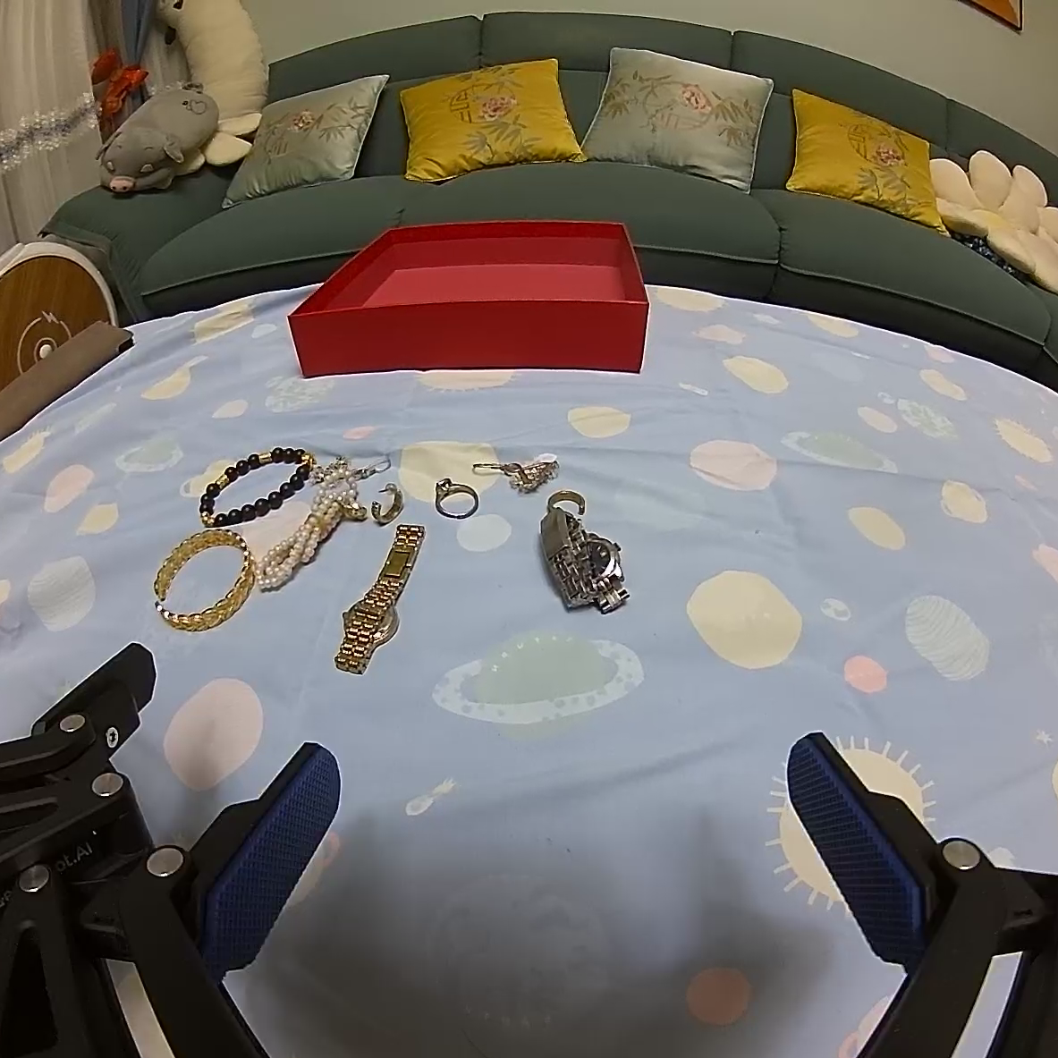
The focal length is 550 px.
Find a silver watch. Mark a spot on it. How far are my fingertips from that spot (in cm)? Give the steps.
Where the fingertips would meet: at (563, 731), depth ≈ 12.9 cm
Silver watch: at (585, 562), depth ≈ 22.0 cm
Forward = object depth - fingertip depth = 22.0 - 12.9 = 9.1 cm
Right of the fingertips ≈ 1.0 cm
Down from the fingertips ≈ -4.3 cm
Distance = √(forward² + right² + down²) = √(9.1² + 1.0² + (-4.3)²) = 10.1 cm
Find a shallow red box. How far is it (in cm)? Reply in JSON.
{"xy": [525, 320], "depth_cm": 31.3}
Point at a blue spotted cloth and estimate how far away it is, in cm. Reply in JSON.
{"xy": [565, 930], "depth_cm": 13.8}
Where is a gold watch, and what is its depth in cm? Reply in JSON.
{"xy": [371, 619], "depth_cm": 21.1}
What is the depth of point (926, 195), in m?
0.873
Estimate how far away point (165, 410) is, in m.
0.324
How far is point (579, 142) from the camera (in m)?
1.037
